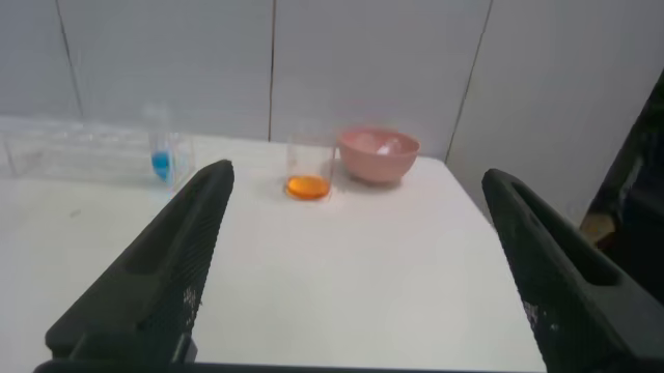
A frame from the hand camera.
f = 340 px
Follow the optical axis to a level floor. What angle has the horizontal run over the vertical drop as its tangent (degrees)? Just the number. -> 63
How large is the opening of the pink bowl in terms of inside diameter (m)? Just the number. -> 0.140
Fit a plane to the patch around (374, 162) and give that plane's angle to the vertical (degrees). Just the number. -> 18
